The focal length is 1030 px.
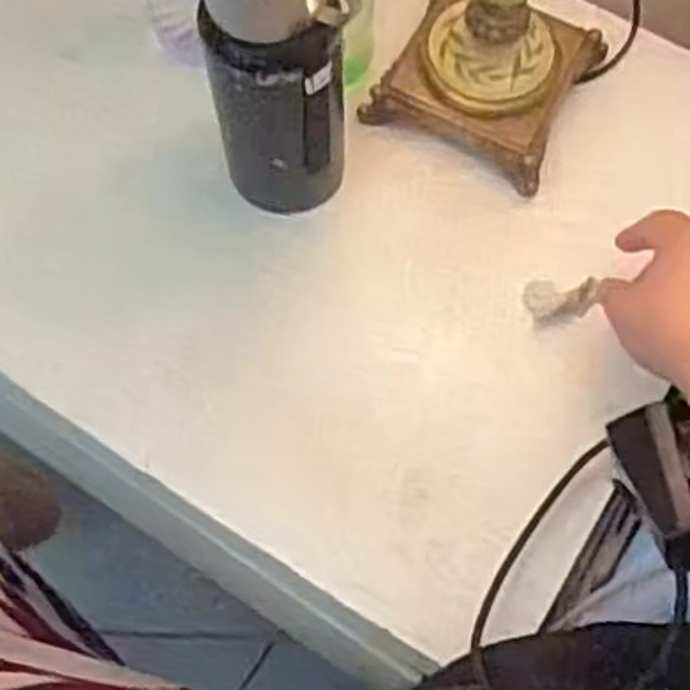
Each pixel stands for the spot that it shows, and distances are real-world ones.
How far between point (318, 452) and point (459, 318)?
0.397ft

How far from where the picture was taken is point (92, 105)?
0.740 m

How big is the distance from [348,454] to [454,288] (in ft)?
0.410

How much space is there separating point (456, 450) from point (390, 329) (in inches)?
3.29

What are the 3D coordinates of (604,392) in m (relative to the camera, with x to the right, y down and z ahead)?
(0.157, 0.029, 0.627)

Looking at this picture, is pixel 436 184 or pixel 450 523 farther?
pixel 436 184

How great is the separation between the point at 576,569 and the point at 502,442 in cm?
8.4

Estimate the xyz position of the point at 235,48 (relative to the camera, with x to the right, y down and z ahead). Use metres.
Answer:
(-0.056, -0.151, 0.515)

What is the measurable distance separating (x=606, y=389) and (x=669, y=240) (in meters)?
0.116

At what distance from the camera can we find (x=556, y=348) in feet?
2.081

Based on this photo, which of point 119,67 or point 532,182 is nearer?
point 532,182

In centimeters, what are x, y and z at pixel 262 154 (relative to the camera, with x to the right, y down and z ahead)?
(-4.6, -10.5, 55.9)

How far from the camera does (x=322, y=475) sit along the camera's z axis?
0.608 metres

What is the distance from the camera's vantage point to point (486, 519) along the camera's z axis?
601 mm

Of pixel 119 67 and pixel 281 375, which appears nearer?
pixel 281 375

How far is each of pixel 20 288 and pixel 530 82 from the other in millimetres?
369

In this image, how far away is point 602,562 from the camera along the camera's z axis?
0.576 meters

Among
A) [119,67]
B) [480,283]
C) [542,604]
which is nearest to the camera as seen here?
[542,604]

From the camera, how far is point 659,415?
0.469 m

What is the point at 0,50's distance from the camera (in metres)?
0.726

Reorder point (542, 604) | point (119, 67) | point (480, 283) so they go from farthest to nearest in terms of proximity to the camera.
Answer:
point (119, 67), point (480, 283), point (542, 604)

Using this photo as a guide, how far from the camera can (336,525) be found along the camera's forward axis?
59.7cm

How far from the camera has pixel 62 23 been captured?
73.4 centimetres
